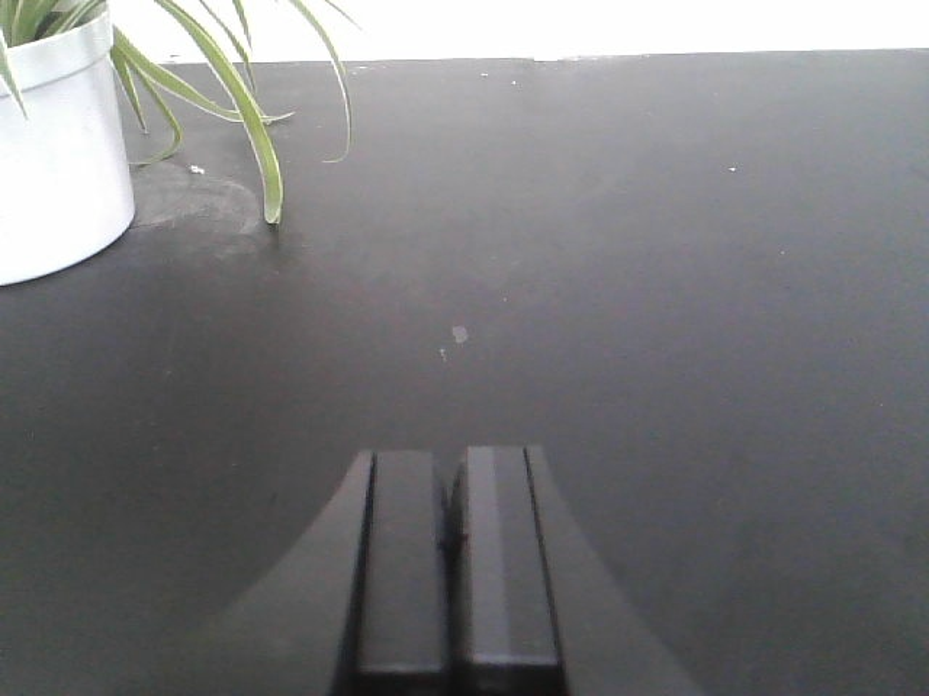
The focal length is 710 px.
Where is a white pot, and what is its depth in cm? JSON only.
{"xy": [66, 187], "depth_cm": 40.5}
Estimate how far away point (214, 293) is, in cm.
39.9
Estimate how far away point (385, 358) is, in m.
0.350
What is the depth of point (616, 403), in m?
0.318
